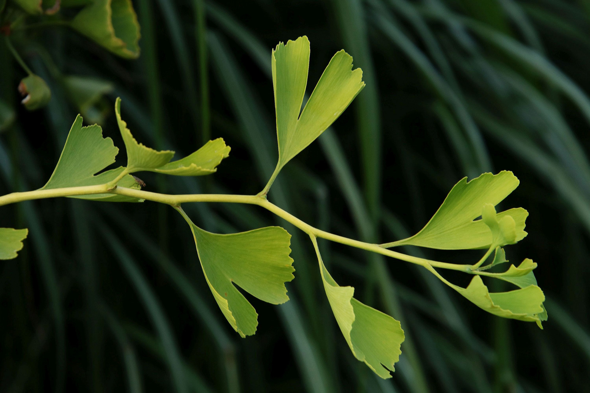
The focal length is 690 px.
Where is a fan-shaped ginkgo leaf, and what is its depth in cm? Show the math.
Location: (465, 215)
Opposite edges: (385, 246), (518, 183)
Size in the image = √((518 - 385)² + (246 - 183)²) = 147 px
Physical size ≈ 6.7 cm
Distance from the camera = focal length × physical size / size in the image = 690 × 6.7 / 147 = 31.4 cm
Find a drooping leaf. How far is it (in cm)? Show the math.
Location: (363, 325)
Opposite edges: (311, 238), (394, 370)
Size in the image = √((394 - 311)² + (370 - 238)²) = 156 px
Physical size ≈ 6.9 cm
Distance from the camera = focal length × physical size / size in the image = 690 × 6.9 / 156 = 30.5 cm
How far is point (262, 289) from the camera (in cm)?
32.7
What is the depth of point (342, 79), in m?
0.319
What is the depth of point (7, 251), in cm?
31.5
